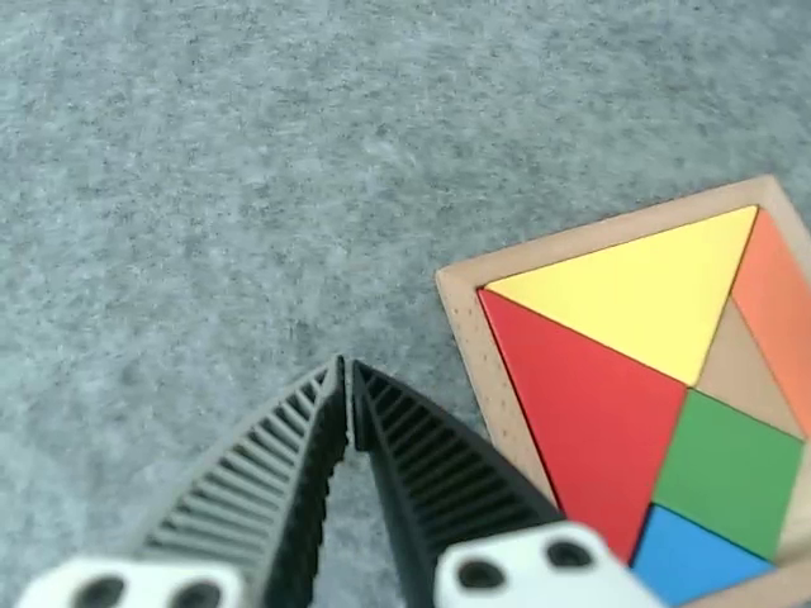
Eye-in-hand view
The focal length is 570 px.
Hey, how wide's the green square at (727, 474)?
3.6 cm
